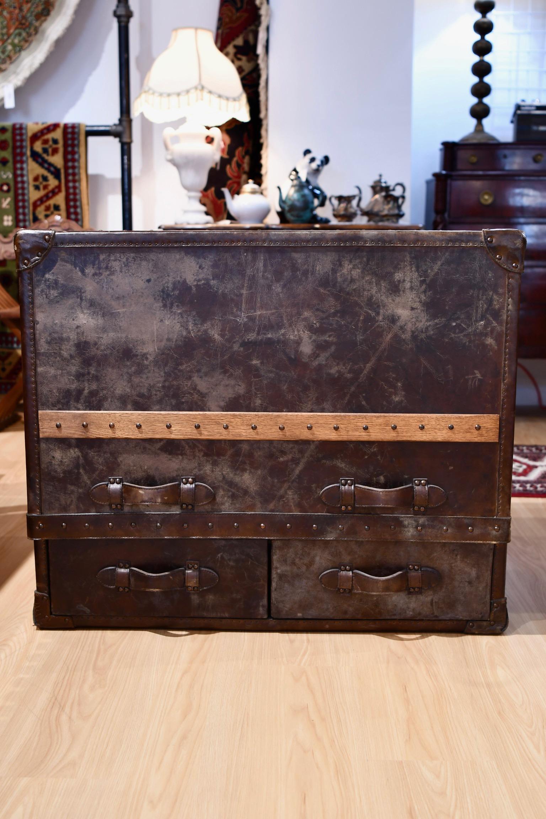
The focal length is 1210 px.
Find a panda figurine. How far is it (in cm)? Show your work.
Pixel: (311, 179)
Edge pixels: (310, 149), (311, 222)
Apparent span = √((311 - 310)² + (222 - 149)²) = 73 px
Physical span ≈ 21.6 cm
Depth = focal length × physical span / apparent span = 1210 × 21.6 / 73 = 358.0 cm
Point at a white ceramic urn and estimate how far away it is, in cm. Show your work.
Pixel: (193, 164)
Edge pixels: (192, 122), (195, 224)
Apparent span = √((195 - 192)² + (224 - 122)²) = 102 px
Physical span ≈ 30.0 cm
Depth = focal length × physical span / apparent span = 1210 × 30.0 / 102 = 355.9 cm
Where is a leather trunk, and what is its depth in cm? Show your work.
Pixel: (269, 426)
Edge pixels: (28, 422), (511, 430)
Apparent span = √((511 - 28)² + (430 - 422)²) = 483 px
Physical span ≈ 91.8 cm
Depth = focal length × physical span / apparent span = 1210 × 91.8 / 483 = 230.0 cm
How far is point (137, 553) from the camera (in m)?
2.36
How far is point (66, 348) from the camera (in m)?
2.29
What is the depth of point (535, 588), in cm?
258.3
